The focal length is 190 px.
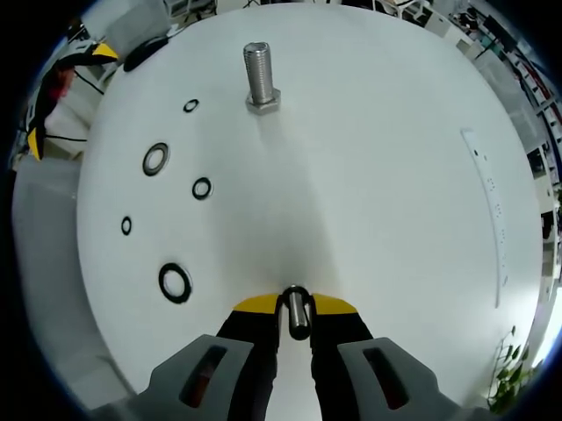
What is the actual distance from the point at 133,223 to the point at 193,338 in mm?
121

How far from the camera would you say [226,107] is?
152 mm

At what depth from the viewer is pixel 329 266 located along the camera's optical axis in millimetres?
131

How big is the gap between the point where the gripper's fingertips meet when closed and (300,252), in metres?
0.04

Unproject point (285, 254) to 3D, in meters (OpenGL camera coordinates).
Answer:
(-0.001, -0.029, -0.132)

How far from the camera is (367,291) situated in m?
0.13

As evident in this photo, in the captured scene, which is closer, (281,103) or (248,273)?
(248,273)

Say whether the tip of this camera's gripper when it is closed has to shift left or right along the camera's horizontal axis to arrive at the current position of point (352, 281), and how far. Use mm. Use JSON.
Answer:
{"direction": "right", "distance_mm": 45}

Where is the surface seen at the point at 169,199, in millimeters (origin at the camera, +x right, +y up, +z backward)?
(-101, 13, -137)

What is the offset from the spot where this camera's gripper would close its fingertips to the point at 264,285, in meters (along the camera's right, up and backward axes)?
(-0.021, 0.010, -0.003)

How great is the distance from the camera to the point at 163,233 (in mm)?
133

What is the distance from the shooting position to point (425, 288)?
0.418 ft

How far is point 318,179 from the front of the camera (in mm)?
141

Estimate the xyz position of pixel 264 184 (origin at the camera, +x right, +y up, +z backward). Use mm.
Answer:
(-17, 23, -140)

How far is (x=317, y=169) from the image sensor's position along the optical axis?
0.14m

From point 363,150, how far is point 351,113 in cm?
4.2

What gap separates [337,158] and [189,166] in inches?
4.98

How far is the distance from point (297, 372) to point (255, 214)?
5.47 inches

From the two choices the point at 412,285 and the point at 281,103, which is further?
the point at 281,103

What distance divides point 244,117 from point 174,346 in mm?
225

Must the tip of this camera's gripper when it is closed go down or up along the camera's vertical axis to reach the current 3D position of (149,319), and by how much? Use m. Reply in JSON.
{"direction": "down", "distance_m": 0.039}

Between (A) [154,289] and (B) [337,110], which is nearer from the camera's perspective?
(A) [154,289]

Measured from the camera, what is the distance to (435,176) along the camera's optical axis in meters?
0.14

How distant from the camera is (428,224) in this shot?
5.38 inches

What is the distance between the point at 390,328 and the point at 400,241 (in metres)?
0.08
